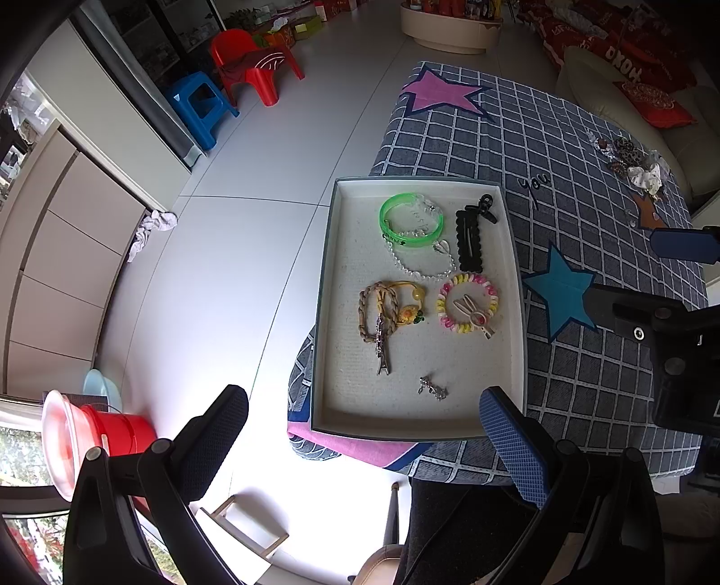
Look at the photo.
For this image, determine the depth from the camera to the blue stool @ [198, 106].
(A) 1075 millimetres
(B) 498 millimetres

A

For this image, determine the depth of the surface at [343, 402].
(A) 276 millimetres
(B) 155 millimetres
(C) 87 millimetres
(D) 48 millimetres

A

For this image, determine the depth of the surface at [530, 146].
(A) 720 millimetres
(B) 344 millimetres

B

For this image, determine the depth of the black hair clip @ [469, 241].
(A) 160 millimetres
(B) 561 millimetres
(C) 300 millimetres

C

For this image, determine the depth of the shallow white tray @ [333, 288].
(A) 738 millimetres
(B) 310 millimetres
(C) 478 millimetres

B

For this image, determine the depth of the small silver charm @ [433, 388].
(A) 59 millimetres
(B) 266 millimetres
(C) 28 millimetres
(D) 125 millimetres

B

